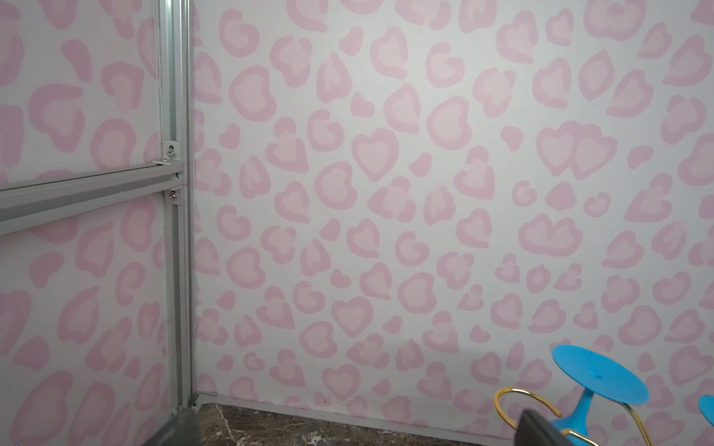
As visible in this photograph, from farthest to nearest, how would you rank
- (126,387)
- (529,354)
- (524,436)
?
1. (529,354)
2. (126,387)
3. (524,436)

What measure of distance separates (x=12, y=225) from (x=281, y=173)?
0.319m

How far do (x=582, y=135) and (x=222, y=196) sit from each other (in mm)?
570

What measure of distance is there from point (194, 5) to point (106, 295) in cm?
39.1

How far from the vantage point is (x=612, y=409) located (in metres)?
0.602

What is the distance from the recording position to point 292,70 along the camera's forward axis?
49.4 centimetres

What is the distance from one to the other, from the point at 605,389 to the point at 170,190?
574mm

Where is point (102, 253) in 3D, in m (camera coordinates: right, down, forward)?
(-0.316, 0.036, 0.402)

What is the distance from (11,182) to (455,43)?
531 mm

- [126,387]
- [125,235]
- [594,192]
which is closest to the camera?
[125,235]

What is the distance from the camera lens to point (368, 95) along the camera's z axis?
0.501 m

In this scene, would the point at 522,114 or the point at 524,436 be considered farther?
the point at 522,114

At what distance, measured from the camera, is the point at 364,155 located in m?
0.520

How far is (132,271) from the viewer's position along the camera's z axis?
18.10 inches

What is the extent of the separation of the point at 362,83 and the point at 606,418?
2.363 feet

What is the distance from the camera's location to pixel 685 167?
0.510 m

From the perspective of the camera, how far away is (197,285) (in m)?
0.573

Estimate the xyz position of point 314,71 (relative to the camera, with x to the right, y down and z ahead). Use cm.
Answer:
(-6.4, -20.8, 49.5)

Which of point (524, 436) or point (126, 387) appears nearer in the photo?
point (524, 436)

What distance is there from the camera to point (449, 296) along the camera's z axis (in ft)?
1.855

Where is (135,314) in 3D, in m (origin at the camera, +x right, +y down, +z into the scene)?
(-0.327, 0.127, 0.475)

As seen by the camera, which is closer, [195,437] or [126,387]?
[195,437]

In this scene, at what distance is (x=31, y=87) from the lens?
30.1cm
